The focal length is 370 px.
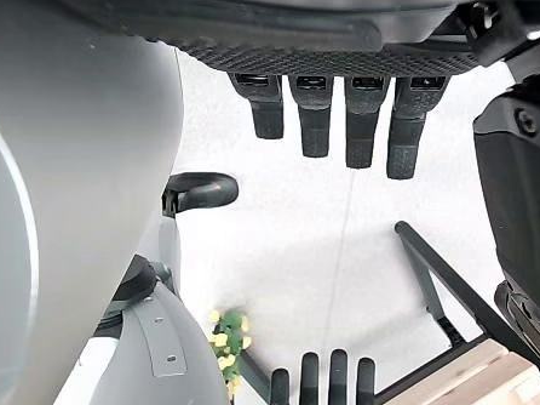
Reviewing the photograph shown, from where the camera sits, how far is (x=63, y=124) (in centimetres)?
9.2

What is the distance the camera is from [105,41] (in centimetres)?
9.6

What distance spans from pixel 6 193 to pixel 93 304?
4.9 cm

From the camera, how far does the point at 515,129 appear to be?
0.246 feet

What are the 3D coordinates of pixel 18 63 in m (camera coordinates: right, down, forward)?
(-0.050, -0.028, 0.082)

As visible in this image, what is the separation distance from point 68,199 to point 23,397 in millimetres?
51

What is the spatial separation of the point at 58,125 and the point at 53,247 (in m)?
0.029

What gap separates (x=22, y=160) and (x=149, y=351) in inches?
11.02

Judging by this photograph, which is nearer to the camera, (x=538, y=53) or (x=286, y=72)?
(x=538, y=53)

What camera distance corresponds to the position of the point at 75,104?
0.094 m

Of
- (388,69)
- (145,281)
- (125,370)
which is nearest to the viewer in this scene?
(388,69)

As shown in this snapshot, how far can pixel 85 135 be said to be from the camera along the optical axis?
0.098 metres

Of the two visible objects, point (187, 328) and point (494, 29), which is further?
point (187, 328)

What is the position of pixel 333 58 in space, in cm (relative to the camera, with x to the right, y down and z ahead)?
(1.3, -3.0, 7.5)

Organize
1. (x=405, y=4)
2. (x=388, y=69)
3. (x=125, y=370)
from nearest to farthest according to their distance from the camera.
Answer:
(x=405, y=4)
(x=388, y=69)
(x=125, y=370)

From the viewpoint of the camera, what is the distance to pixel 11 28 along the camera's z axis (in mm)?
80

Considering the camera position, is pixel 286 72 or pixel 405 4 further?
pixel 286 72

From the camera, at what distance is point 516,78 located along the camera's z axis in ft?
0.236

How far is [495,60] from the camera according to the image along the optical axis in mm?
64

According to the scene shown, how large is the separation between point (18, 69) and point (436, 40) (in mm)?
84

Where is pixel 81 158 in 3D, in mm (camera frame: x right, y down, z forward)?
(-45, -11, 98)

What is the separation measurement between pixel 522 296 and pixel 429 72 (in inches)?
2.94

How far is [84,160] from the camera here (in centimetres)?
9.9
